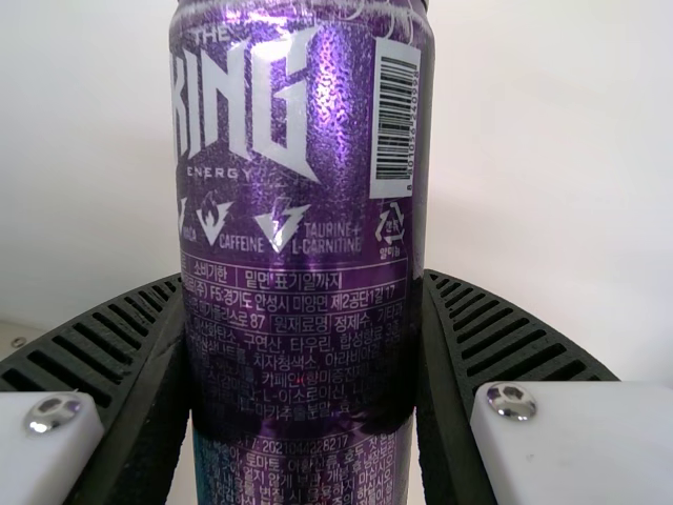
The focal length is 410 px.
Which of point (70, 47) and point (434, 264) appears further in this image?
point (434, 264)

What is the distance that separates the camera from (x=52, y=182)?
315 mm

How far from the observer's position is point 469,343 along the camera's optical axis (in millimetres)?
88

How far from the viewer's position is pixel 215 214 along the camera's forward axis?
8.0 centimetres

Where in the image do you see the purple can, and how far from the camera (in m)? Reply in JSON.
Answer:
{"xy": [301, 209], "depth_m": 0.077}

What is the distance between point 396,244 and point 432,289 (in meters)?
0.029

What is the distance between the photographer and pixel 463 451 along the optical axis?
6.6 cm

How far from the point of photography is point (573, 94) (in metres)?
0.220

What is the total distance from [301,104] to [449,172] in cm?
20.8

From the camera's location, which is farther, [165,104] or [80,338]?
[165,104]

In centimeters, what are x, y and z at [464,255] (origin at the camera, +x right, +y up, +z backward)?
(9.7, -0.7, -31.3)

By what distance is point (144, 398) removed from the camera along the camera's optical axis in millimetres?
76

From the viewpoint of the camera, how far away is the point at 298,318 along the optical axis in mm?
80

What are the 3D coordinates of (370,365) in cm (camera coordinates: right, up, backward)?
(0.7, -2.5, -8.7)

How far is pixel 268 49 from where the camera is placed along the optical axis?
72 millimetres

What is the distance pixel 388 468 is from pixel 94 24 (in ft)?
0.869

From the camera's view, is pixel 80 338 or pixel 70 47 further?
pixel 70 47

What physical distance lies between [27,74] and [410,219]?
285 mm
